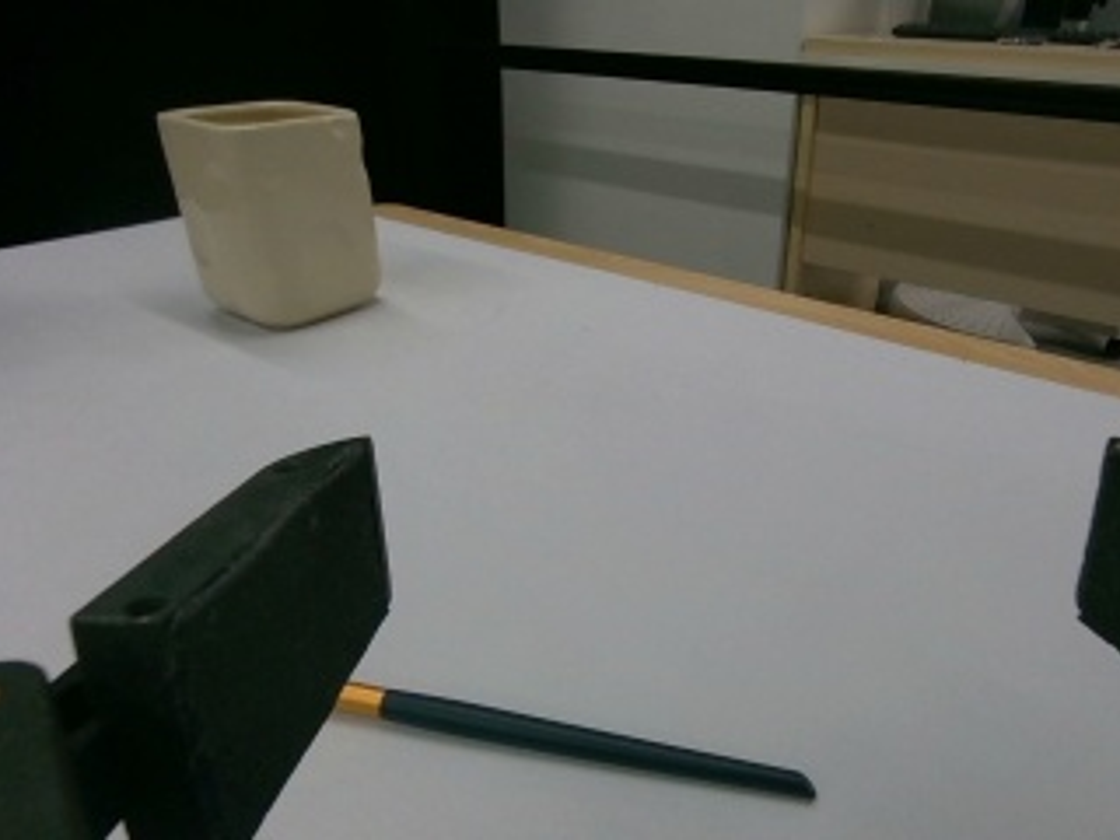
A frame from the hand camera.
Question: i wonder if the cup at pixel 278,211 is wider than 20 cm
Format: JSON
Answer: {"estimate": false}

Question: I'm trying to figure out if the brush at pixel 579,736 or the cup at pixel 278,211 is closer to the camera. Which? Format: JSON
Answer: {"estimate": "brush"}

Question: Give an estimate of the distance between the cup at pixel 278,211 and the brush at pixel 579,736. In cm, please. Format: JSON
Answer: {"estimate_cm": 32.3}

